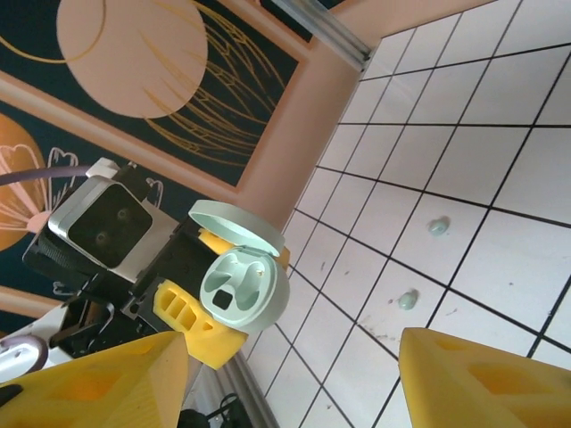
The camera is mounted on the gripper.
Query: How far does the camera sit from the spot at column 93, row 21?
A: 0.604 m B: 0.306 m
Result: A
Query: what depth is the spot at column 465, row 35 at
A: 0.332 m B: 0.527 m
Result: B
Query: nearer the camera? the spot at column 538, row 382 or the spot at column 235, row 341
A: the spot at column 538, row 382 B: the spot at column 235, row 341
Result: A
Query: In this picture, how far from the camera is the spot at column 188, row 315?
A: 0.190 m B: 0.110 m
Result: A
Query: What's nearer the camera in this picture, the spot at column 216, row 390 or the spot at column 358, row 311?
A: the spot at column 358, row 311 B: the spot at column 216, row 390
Result: A
Query: Tell me the distance between the spot at column 358, row 311 and the spot at column 235, row 341.
A: 1.310 m B: 0.340 m C: 0.667 m
Result: B
